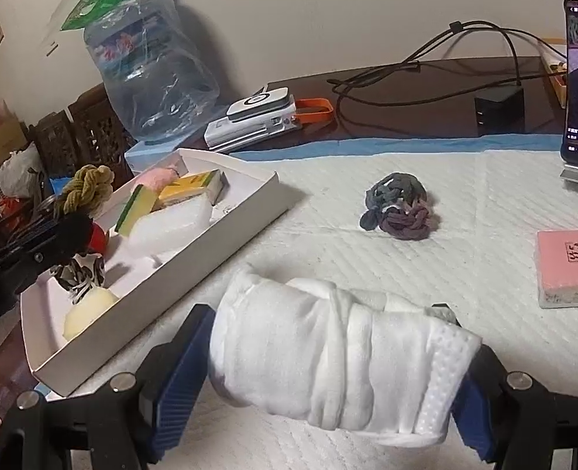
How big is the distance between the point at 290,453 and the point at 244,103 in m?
0.48

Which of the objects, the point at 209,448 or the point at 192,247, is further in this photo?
the point at 192,247

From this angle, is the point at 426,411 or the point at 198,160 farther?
the point at 198,160

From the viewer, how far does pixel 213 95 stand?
2.842ft

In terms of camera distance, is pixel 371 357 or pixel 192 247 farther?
pixel 192 247

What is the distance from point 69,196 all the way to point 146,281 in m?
0.12

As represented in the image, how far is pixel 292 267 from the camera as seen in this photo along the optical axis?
0.975 feet

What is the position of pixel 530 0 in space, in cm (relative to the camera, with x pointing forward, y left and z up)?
(45.8, -44.8, 44.2)

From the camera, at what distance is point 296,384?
0.08 m

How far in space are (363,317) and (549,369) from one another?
0.503 ft

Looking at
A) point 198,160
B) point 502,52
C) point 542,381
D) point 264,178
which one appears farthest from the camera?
point 502,52

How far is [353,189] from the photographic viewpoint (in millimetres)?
355

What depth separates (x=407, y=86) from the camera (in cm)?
54.2

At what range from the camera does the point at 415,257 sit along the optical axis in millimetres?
259

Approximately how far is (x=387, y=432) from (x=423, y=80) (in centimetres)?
59.5

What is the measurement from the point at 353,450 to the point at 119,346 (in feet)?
0.71

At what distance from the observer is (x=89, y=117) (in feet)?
4.24

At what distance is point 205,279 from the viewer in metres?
0.32

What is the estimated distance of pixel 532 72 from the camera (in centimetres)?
45.4

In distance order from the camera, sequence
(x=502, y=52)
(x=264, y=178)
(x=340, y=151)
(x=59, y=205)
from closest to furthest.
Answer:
(x=59, y=205) < (x=264, y=178) < (x=340, y=151) < (x=502, y=52)

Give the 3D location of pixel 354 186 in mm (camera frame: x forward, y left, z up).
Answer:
(361, -66, 49)

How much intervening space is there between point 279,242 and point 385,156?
159 mm

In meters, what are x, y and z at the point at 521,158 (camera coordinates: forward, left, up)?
(0.300, -0.231, 0.075)
